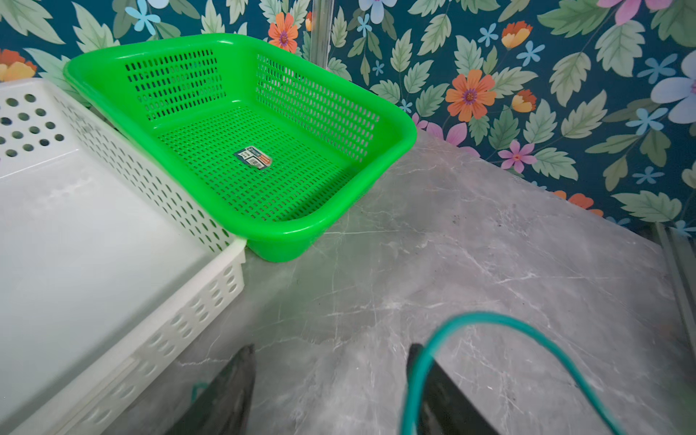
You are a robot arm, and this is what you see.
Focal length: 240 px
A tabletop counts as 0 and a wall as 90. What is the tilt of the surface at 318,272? roughly 0°
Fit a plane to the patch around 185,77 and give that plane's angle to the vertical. roughly 4°
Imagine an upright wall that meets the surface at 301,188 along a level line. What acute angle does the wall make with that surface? roughly 88°
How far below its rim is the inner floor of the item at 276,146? roughly 9.9 centimetres
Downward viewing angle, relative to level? roughly 46°
